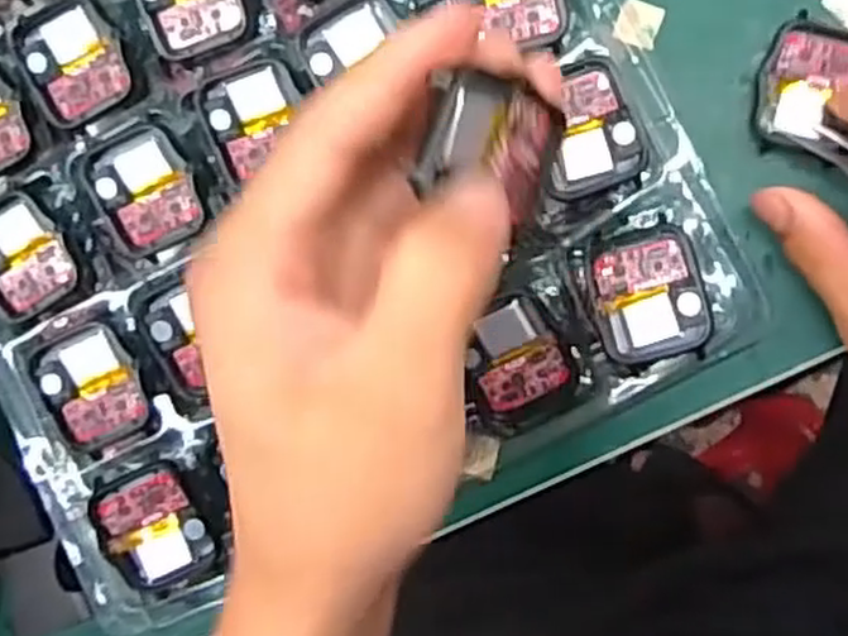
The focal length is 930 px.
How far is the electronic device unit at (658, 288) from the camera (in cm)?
31.1
